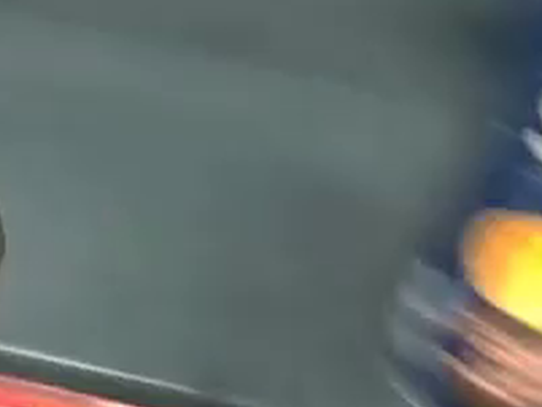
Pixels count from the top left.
pixel (163,260) distance from lens: 258 mm
pixel (227,208) camera distance: 273 mm
direct distance pixel (292,33)–pixel (128,206): 100 mm
line length pixel (206,330) to pixel (98,378): 32 mm
pixel (214,359) distance to camera: 239 mm
pixel (206,330)-pixel (292,33) closer to camera: pixel (206,330)
